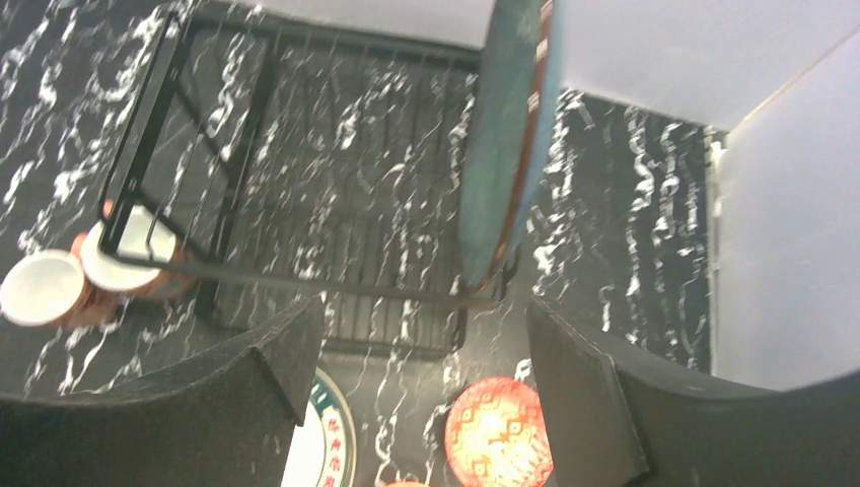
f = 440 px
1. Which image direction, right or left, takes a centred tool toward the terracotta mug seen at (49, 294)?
Left
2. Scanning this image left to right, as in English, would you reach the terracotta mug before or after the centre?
Before
